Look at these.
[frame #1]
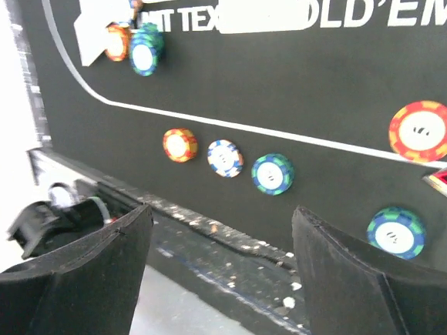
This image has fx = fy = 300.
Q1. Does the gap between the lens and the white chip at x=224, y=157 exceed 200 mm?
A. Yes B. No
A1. A.

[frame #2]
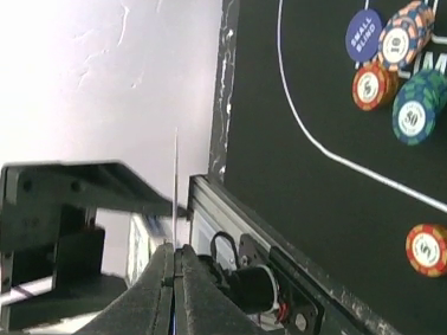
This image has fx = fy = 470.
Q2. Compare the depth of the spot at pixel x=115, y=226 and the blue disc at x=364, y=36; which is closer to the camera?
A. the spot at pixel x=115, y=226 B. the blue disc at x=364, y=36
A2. B.

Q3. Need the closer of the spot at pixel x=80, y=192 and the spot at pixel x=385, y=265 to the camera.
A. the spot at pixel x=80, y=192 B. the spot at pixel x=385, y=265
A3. A.

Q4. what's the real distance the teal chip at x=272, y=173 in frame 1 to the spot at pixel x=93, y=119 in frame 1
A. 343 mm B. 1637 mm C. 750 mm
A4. A.

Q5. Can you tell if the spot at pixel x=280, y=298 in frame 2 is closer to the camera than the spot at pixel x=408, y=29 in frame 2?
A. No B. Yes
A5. A.

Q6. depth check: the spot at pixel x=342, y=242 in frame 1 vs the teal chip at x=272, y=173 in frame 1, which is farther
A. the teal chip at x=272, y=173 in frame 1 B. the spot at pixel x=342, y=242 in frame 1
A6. A.

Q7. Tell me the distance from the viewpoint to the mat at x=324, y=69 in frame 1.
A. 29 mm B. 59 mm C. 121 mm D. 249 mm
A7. D.

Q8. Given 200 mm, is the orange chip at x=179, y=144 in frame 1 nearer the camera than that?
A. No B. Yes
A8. A.

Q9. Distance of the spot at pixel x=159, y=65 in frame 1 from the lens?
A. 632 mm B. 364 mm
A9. B.

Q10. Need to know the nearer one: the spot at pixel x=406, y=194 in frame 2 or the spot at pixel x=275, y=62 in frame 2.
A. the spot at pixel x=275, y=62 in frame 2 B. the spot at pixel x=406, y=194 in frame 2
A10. B.

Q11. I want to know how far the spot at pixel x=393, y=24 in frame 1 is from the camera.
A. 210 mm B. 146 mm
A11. A.

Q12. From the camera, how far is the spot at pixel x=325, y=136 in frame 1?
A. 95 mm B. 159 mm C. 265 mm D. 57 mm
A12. C.

